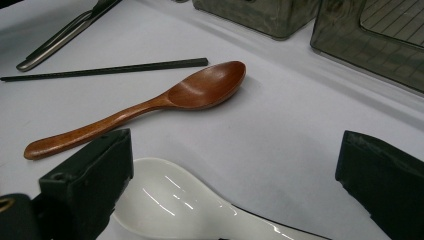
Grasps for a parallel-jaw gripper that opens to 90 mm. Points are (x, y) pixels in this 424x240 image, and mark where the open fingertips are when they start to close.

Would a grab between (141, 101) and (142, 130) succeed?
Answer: Yes

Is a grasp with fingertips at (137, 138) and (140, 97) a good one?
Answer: Yes

